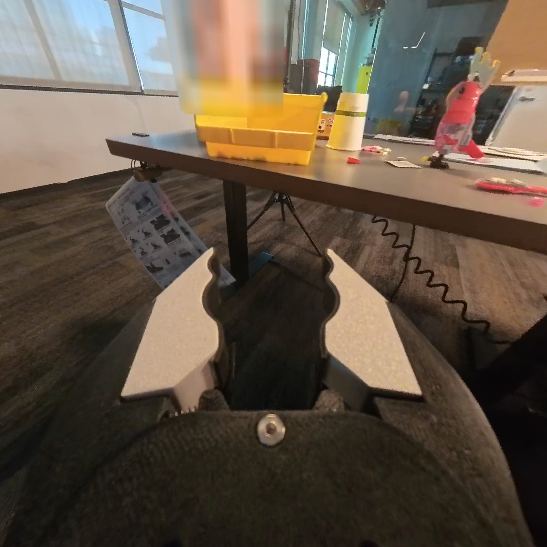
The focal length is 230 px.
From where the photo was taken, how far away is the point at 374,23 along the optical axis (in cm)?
452.4

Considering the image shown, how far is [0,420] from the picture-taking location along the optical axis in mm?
663

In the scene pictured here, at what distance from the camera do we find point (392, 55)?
165.43 inches

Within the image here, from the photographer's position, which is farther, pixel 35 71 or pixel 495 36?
pixel 35 71

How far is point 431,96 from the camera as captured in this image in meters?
4.06

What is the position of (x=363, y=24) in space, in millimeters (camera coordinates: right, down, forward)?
(1815, -5010, 4620)

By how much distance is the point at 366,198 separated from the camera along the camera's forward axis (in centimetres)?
32.0

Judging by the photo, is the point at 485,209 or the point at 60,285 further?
the point at 60,285

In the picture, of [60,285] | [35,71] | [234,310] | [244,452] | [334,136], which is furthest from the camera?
[35,71]

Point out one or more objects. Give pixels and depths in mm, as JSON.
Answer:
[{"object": "white cylinder", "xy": [348, 121], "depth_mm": 544}, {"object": "black desk leg", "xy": [235, 230], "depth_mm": 959}, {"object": "printed sheet", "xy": [153, 228], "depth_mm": 772}, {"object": "carpeted floor", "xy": [59, 266], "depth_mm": 1248}, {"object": "yellow bin", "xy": [257, 130], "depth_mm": 374}]

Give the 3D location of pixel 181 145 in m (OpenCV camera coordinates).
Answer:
(-0.209, -0.290, 0.519)

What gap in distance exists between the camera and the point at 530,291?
4.030 feet

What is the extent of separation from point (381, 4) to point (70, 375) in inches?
279.32

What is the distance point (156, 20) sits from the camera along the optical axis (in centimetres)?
256.6

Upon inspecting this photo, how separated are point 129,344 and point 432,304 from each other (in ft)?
4.40

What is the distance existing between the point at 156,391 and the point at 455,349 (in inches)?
46.39

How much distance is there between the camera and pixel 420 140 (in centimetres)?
75.6

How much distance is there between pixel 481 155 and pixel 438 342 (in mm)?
773
